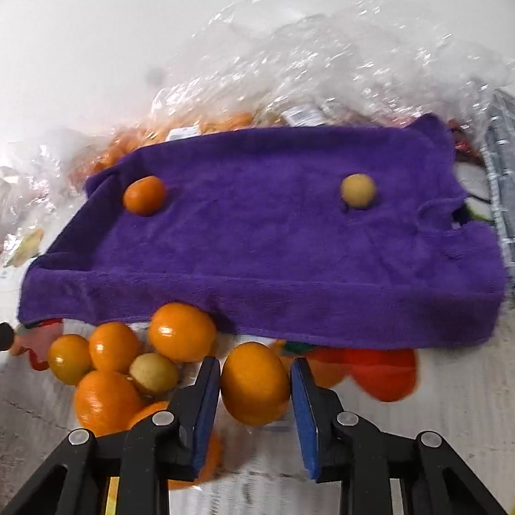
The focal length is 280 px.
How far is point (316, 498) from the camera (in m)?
0.100
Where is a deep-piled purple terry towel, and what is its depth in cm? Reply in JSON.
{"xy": [253, 239], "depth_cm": 19.9}
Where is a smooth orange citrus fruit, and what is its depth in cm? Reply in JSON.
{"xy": [106, 398], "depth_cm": 11.4}
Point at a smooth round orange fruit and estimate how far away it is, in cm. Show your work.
Pixel: (182, 332)
Edges: (172, 360), (191, 306)
Size in the image = sqrt((191 - 172)^2 + (360 - 306)^2) = 57 px
Physical size ≈ 3.0 cm
Distance from the camera = focal length * physical size / size in the image = 280 * 3.0 / 57 = 14.7 cm
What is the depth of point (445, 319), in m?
0.113
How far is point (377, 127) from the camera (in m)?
0.225
